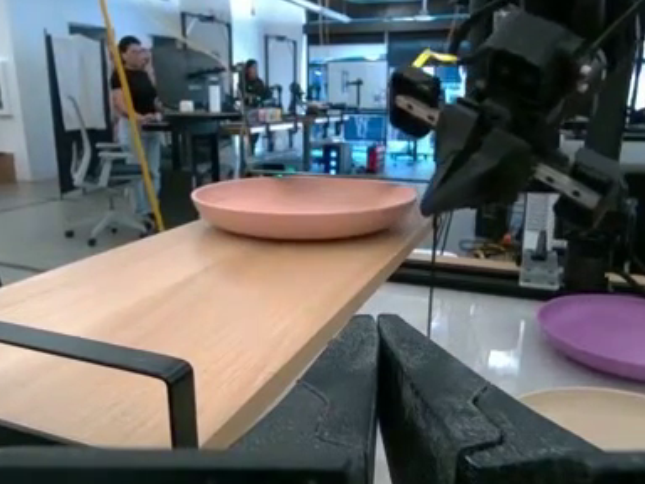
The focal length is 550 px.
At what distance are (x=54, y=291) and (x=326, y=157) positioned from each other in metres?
4.70

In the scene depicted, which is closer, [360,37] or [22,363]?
[22,363]

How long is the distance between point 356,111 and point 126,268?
15.154 feet

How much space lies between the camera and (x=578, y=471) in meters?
0.04

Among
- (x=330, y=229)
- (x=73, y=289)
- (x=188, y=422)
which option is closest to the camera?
(x=188, y=422)

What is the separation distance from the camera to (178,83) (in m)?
4.52

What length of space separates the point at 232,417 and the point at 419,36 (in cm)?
513.0

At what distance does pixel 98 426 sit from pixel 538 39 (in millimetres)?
336

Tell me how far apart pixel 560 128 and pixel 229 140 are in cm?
466.3

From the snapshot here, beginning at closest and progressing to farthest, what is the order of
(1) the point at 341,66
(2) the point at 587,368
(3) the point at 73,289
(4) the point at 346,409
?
(4) the point at 346,409 → (3) the point at 73,289 → (2) the point at 587,368 → (1) the point at 341,66

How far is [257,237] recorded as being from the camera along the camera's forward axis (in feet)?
1.42

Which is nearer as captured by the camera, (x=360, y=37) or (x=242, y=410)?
(x=242, y=410)

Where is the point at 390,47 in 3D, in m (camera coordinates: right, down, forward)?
(0.612, -1.745, 4.928)

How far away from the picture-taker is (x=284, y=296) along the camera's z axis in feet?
1.03

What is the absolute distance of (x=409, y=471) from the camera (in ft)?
0.26

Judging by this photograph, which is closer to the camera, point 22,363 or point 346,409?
point 346,409

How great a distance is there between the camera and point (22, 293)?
313 millimetres

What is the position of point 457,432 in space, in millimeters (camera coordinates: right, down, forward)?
(15, 22, 61)

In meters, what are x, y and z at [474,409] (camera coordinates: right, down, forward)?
(0.019, 0.021, 0.066)

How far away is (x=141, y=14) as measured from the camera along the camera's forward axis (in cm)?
520.4

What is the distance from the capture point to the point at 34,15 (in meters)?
5.41

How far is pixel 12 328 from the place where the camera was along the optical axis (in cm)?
18.4

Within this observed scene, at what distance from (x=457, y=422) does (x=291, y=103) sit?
5.14m
